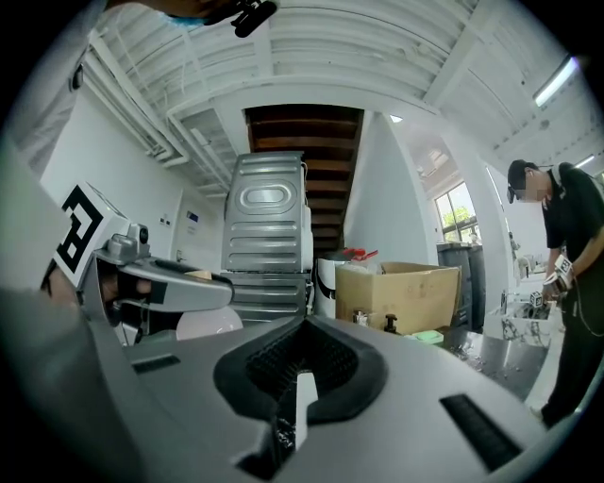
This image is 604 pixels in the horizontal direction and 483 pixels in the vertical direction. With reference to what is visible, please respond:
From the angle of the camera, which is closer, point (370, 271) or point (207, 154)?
point (370, 271)

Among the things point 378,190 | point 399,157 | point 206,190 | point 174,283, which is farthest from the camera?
point 206,190

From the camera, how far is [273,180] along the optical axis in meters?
0.857

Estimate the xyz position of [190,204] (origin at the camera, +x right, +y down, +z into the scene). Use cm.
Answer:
(-193.9, -68.0, 199.1)

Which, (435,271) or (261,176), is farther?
(261,176)

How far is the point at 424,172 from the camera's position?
209.9 centimetres

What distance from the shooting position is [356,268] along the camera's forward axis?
0.728 m

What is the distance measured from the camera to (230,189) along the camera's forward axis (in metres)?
0.838

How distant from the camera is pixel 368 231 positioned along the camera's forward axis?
160.4 centimetres

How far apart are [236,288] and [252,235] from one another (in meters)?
0.311

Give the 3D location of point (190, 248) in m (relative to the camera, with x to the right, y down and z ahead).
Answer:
(-1.916, 0.073, 2.015)

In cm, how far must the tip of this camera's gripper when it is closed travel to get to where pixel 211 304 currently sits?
8.1

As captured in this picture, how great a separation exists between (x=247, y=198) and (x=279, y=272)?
0.492 m

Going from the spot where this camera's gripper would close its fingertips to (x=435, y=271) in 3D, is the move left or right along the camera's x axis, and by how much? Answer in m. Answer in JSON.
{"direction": "right", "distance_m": 0.577}

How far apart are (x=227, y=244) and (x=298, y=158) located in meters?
0.731

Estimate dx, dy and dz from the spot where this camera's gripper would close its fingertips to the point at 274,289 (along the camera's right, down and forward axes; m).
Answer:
(-0.156, 0.189, 0.631)

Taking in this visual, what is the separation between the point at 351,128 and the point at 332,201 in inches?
39.14

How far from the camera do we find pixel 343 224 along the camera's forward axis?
7.316 feet

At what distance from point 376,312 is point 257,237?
0.690 m

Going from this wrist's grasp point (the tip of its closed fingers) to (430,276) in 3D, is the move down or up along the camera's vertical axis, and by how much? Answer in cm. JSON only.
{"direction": "down", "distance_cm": 8.7}

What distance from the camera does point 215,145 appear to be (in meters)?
1.608

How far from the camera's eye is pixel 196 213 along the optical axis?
2169 mm

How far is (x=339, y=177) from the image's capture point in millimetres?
1797

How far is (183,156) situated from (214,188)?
954 millimetres

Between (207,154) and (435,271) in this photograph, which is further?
(207,154)

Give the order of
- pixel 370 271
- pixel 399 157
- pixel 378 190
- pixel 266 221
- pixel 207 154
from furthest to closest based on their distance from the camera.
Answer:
1. pixel 207 154
2. pixel 378 190
3. pixel 399 157
4. pixel 266 221
5. pixel 370 271

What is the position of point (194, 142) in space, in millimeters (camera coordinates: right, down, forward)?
(-1278, -1184, 1206)
